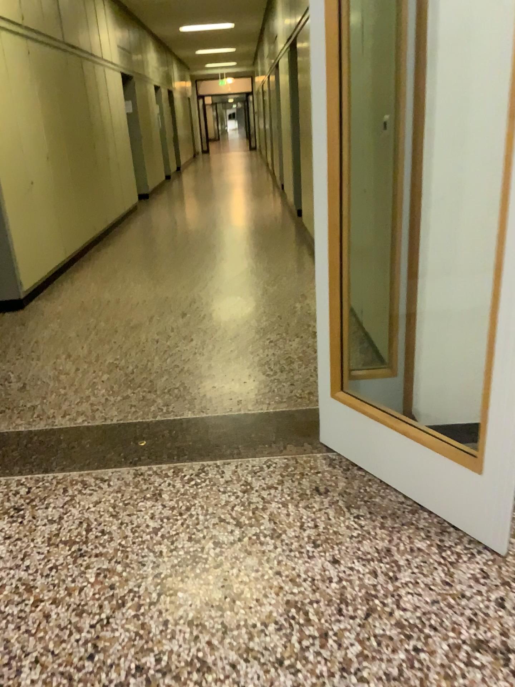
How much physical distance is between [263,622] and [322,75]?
180 centimetres

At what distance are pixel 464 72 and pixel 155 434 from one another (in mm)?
1992

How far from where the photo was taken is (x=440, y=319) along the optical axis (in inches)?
91.5

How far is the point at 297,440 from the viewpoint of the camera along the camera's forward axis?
8.65 feet

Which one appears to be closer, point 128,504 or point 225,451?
point 128,504

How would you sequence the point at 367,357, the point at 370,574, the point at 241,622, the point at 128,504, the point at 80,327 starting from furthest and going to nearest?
the point at 80,327
the point at 367,357
the point at 128,504
the point at 370,574
the point at 241,622

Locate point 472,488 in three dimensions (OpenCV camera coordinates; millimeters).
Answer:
(712, 503, 1891)

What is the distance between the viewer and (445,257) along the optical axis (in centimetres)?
225

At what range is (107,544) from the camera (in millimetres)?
2041

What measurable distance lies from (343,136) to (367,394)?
1.14 meters

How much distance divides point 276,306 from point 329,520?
2570mm

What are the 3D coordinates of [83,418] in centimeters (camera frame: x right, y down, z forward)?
(-89, 43, 296)

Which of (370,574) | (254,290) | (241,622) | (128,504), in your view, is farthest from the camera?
(254,290)

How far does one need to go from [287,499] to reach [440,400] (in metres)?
0.77

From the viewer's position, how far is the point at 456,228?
7.25 feet

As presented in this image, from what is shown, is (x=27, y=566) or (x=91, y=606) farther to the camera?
(x=27, y=566)

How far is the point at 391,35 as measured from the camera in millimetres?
2799

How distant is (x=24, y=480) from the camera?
2453 millimetres

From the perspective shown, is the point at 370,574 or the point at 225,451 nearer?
the point at 370,574

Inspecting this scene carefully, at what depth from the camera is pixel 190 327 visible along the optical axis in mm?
4164

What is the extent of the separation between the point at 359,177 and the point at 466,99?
1205 mm

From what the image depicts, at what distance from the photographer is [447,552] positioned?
189cm

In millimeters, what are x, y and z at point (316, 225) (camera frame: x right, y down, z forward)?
(230, -422, 2191)
